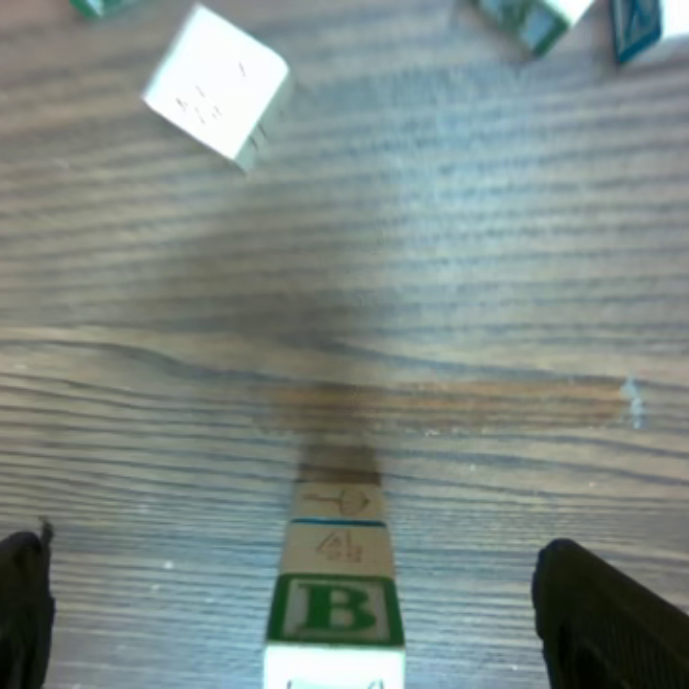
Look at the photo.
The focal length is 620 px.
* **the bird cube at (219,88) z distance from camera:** 17.2 centimeters
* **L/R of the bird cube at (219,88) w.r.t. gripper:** Left
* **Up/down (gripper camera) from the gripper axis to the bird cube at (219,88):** Up
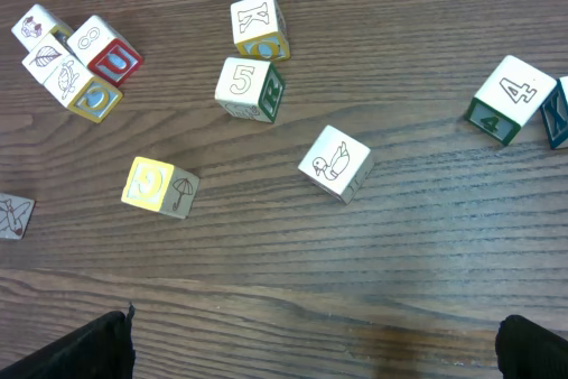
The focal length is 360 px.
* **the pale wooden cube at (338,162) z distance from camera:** 19.9 centimeters
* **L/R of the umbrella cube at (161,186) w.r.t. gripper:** Left
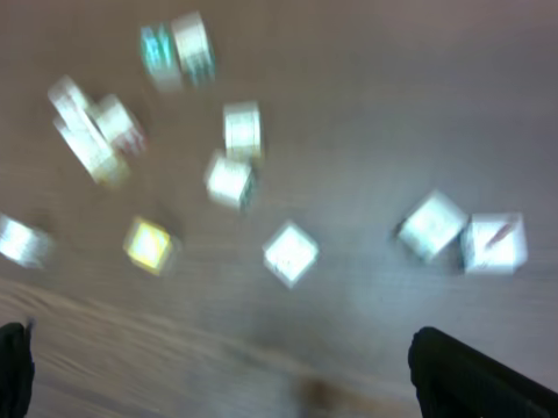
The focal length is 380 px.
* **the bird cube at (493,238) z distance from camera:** 25.0 centimeters
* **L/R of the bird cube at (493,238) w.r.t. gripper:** Right
